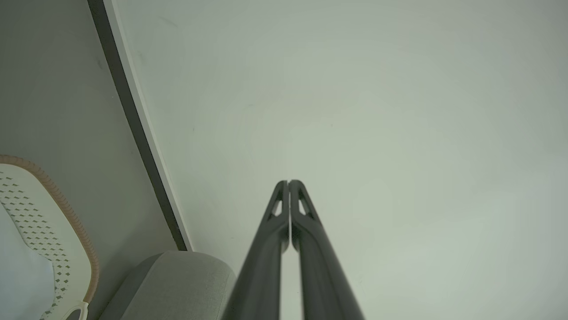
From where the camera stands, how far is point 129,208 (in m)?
0.673

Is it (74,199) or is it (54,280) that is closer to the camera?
(54,280)

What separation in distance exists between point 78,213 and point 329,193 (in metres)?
0.712

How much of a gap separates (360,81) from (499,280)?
48.39 inches

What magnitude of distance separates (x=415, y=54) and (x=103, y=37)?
799mm

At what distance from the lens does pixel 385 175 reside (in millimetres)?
726

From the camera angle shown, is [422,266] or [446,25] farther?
[422,266]

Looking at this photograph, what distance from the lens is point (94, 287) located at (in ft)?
1.258

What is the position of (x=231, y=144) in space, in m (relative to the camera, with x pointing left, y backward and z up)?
(0.168, -0.691, 0.079)

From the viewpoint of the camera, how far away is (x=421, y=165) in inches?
27.53

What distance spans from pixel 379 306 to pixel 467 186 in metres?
0.806

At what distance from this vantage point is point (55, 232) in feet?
1.165

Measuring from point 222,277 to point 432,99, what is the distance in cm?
78.8

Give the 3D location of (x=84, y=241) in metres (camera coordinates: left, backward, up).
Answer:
(0.351, -0.365, -0.127)

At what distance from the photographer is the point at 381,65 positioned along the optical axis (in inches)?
21.86

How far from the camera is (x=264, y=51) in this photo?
21.69 inches

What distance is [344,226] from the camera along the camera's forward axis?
0.854 m

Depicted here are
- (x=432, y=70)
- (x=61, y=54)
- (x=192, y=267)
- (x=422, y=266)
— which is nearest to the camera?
(x=61, y=54)

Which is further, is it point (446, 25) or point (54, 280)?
point (446, 25)

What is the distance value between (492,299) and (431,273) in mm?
481

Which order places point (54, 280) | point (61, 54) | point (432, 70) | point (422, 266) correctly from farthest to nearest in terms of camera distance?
point (422, 266), point (432, 70), point (61, 54), point (54, 280)

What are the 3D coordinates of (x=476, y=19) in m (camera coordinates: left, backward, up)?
(-0.456, -0.487, 0.355)

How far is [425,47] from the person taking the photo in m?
0.527
